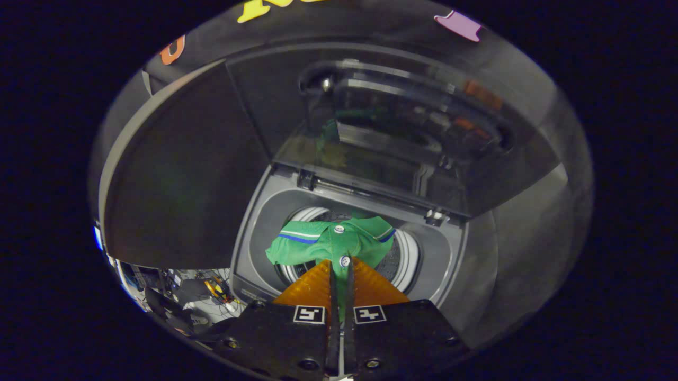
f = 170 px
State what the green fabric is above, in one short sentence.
The green fabric is above the open drum of the washing machine.
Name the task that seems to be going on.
Loading or unloading laundry
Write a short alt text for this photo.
Gripper holding green cloth over a washer
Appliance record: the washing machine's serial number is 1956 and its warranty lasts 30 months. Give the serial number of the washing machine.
The washing machine's serial number is 1956.
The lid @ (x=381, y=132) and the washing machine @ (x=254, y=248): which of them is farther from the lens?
washing machine
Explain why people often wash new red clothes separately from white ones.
The red dye can run and stain the white clothes pink.
